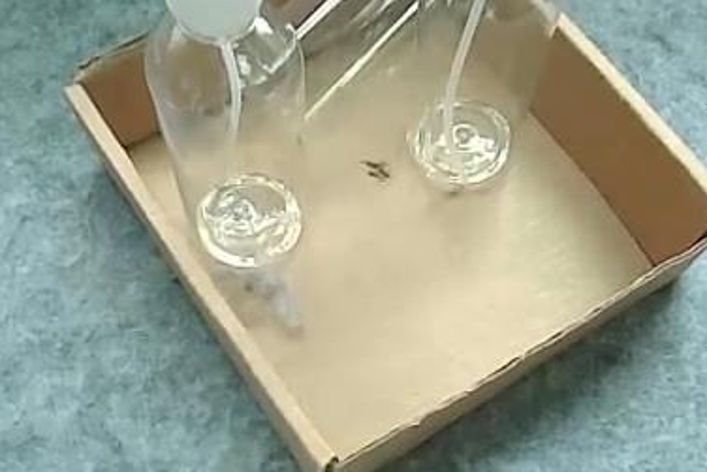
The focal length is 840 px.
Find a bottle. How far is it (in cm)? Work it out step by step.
Pixel: (224, 70)
Opposite edges: (151, 89), (303, 89)
Apparent size = 303 - 151 = 152 px
Real size ≈ 3.9 cm
Distance = focal length × real size / apparent size = 840 × 3.9 / 152 = 21.6 cm
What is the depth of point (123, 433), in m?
0.270
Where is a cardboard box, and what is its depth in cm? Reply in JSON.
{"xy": [433, 296], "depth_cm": 28.8}
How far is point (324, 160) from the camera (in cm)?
30.6
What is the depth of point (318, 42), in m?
0.286
